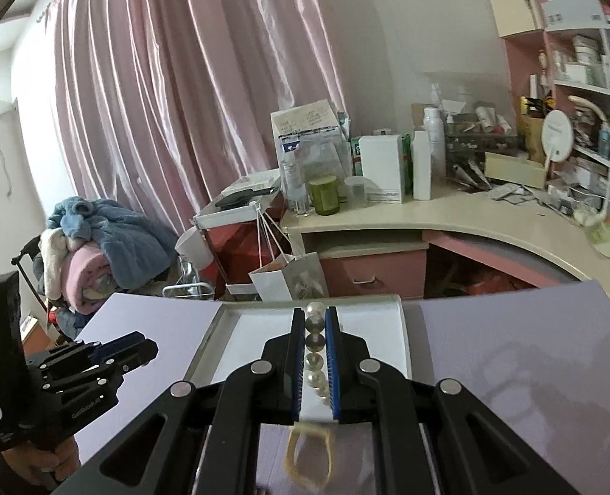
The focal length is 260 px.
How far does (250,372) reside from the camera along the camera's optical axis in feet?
0.246

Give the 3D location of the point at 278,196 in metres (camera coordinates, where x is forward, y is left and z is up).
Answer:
(0.754, 0.078, 0.150)

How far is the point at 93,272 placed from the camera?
802mm

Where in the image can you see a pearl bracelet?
(314, 358)

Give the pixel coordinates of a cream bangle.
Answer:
(309, 461)

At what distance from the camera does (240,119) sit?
87.7 centimetres

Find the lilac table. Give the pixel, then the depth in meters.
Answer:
(506,335), 0.266 meters

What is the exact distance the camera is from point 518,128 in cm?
65.2

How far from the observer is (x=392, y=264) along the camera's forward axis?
0.725 metres

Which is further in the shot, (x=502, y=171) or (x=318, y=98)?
(x=318, y=98)

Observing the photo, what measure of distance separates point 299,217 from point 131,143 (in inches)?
36.60

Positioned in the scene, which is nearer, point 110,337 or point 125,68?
point 110,337

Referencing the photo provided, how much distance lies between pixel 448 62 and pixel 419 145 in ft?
1.618

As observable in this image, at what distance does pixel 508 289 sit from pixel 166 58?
1.529 metres

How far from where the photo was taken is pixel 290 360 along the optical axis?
8.4 cm

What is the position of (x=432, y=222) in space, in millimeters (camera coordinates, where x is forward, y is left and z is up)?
(587, -312, 63)

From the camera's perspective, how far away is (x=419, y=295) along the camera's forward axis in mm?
776

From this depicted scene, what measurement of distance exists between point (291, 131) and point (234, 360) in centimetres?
65.4

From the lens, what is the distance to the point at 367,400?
6.7 cm

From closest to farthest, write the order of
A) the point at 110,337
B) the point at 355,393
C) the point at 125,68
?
the point at 355,393 < the point at 110,337 < the point at 125,68
